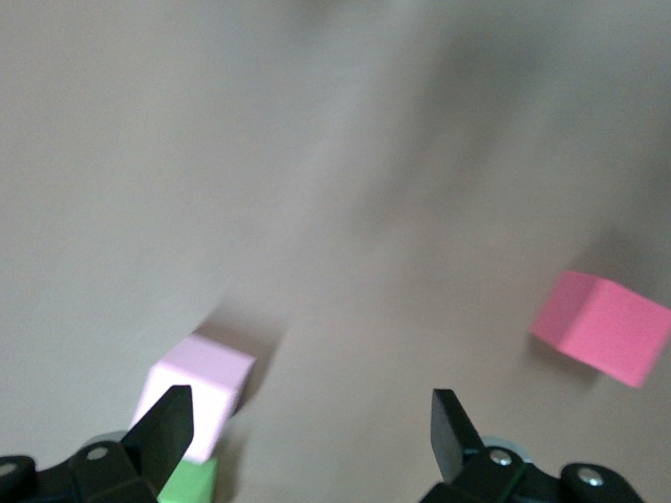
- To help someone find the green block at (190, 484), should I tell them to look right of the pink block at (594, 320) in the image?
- No.
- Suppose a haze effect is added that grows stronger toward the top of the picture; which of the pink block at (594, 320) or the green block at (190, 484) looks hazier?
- The pink block.
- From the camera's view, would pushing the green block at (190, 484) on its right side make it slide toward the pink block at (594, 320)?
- No.
